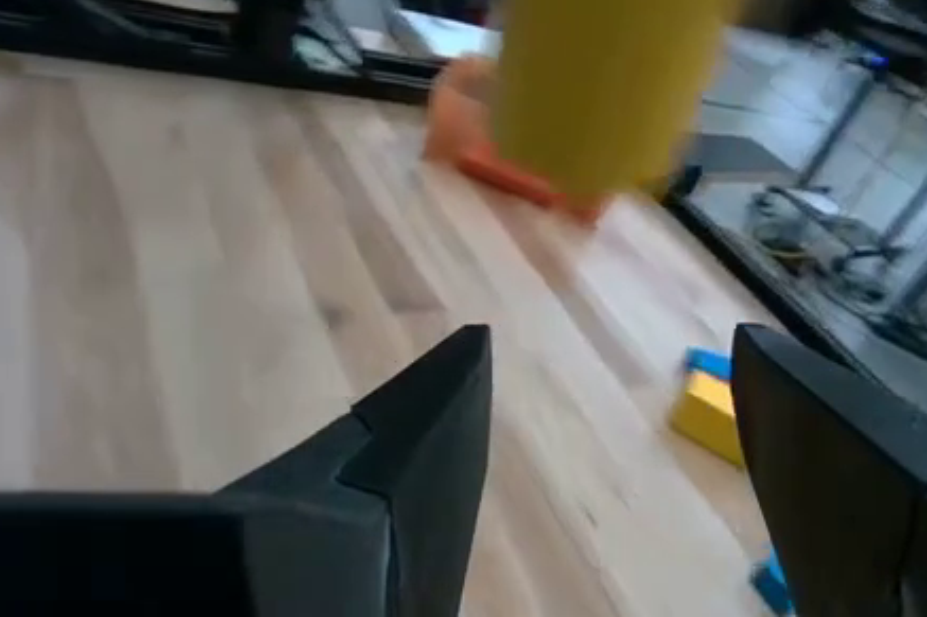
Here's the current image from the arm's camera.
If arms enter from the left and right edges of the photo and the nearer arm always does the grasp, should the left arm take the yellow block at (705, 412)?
no
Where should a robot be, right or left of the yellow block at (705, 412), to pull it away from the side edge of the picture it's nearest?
left
